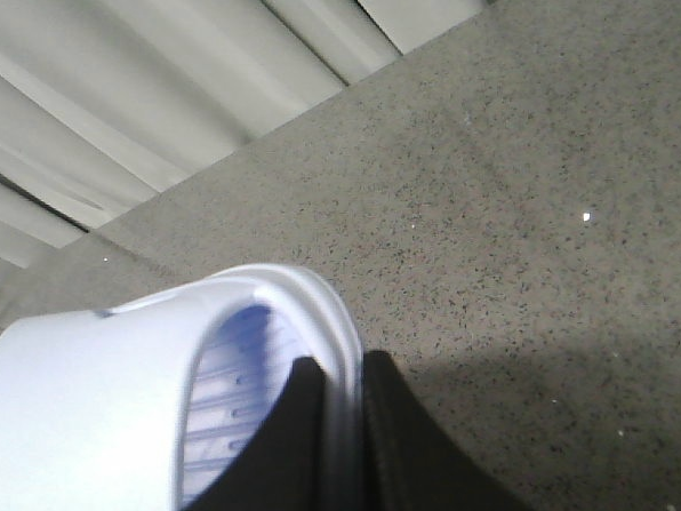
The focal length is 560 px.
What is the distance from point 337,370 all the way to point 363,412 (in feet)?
0.04

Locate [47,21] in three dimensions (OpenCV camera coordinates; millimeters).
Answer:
(-316, -253, 605)

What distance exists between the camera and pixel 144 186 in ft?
2.73

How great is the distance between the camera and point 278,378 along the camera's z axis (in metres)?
0.15

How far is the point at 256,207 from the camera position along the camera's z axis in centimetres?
61.4

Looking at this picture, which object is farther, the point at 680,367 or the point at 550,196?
the point at 550,196

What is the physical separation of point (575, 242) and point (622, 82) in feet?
0.39

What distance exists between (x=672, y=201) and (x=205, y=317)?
26.6 cm

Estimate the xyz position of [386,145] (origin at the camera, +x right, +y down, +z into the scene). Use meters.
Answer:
(0.042, -0.099, 0.504)

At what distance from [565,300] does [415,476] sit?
0.26 metres

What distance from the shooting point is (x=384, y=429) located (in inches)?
3.30

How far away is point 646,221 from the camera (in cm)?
30.1

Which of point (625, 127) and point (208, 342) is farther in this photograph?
point (625, 127)

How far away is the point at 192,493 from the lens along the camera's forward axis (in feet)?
0.48

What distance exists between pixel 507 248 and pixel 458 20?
27.7cm

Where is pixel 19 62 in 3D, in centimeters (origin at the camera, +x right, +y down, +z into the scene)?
(-36.4, -22.0, 63.9)

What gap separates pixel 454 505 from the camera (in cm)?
6.5

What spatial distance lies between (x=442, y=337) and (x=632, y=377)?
113 millimetres

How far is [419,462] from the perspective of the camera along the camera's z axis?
7.5 cm

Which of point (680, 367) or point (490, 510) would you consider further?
point (680, 367)

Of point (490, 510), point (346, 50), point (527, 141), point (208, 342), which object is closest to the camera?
point (490, 510)

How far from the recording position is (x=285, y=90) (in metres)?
0.64

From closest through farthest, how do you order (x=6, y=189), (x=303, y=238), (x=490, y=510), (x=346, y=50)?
(x=490, y=510) → (x=303, y=238) → (x=346, y=50) → (x=6, y=189)
